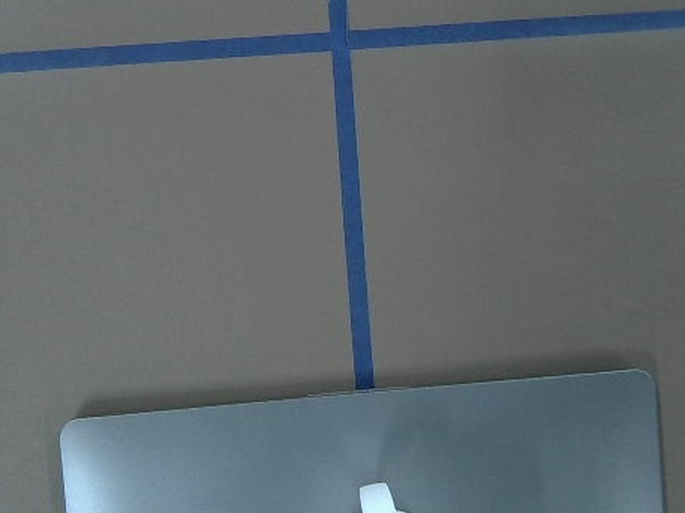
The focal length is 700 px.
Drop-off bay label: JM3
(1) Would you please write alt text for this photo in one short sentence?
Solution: A silver, laptop-like slab lies on a grey-brown surface marked with crossing blue tape.
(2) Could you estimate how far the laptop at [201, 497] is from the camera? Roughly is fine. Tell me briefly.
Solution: Approximately 356 mm.
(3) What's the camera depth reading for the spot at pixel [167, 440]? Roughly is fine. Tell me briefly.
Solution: Its depth is about 354 mm.
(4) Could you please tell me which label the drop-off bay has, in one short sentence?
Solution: The drop-off bay is labelled JM3.
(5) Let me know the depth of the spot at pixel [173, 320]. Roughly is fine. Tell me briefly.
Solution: Close to 359 mm.
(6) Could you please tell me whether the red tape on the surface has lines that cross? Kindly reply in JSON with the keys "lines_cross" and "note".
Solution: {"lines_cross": true, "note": "The tape is blue, not red."}
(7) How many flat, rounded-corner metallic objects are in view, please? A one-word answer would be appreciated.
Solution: One
